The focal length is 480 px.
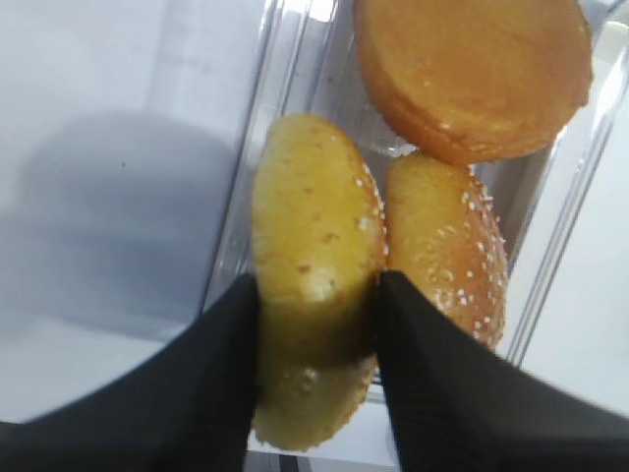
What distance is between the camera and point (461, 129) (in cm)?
14.8

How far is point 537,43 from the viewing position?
0.160 m

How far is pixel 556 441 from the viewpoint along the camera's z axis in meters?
0.052

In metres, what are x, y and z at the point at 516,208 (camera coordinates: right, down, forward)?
(0.092, -0.002, 0.222)

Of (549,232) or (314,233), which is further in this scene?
(549,232)

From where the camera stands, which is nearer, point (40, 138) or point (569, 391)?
point (40, 138)

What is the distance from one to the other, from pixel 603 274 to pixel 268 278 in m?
0.217

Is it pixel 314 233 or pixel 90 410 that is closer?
pixel 90 410

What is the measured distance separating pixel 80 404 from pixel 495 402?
2.15 inches

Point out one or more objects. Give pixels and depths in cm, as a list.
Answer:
- white table [108, 167]: 19.5 cm

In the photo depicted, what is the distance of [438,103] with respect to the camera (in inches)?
5.79

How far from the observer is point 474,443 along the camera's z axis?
0.183 ft

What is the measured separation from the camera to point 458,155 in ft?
0.501

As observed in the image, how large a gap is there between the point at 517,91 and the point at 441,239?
0.179ft

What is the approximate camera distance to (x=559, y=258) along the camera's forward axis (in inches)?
9.48

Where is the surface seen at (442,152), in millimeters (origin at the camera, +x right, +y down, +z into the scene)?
(40, -19, 153)

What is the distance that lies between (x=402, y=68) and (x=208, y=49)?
0.083m

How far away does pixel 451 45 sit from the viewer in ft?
0.499
